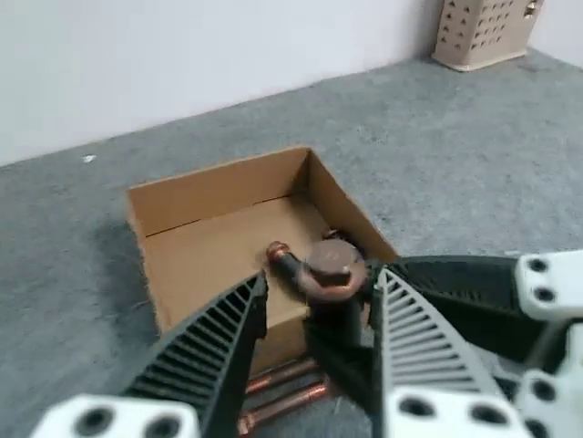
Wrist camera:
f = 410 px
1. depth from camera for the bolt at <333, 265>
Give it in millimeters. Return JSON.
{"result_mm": 118}
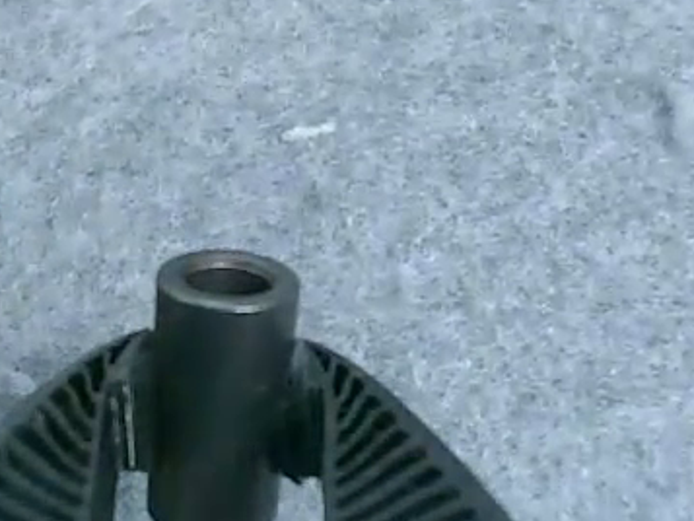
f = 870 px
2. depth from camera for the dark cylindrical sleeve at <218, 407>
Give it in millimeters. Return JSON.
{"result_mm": 118}
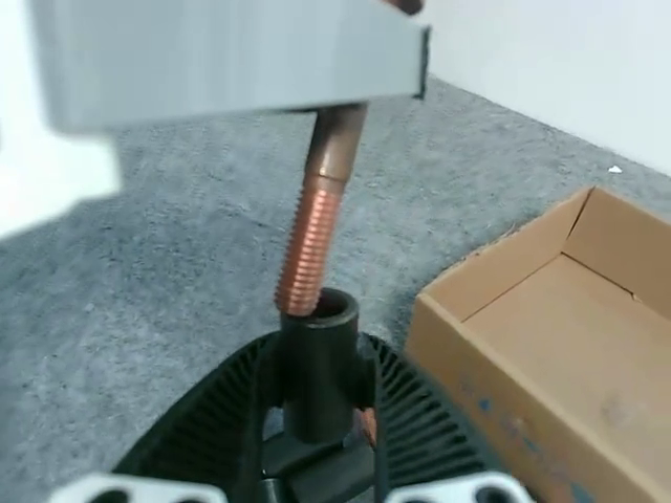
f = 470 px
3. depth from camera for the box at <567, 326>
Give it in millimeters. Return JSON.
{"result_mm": 260}
